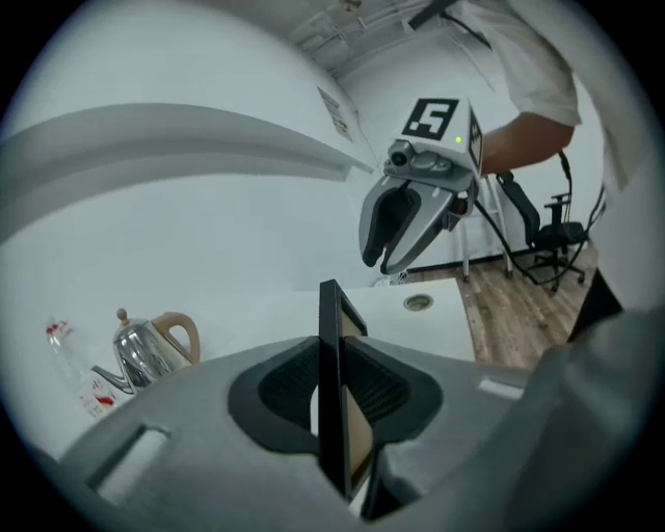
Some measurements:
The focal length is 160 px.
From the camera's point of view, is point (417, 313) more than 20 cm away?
Yes.
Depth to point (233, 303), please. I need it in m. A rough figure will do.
Somewhere near 0.46 m.
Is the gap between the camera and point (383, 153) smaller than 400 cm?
Yes.
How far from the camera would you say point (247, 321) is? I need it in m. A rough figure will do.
Roughly 0.49 m from the viewpoint.
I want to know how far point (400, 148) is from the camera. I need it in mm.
The depth is 130 mm.
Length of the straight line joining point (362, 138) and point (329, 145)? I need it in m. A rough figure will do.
Straight line: 1.05 m.
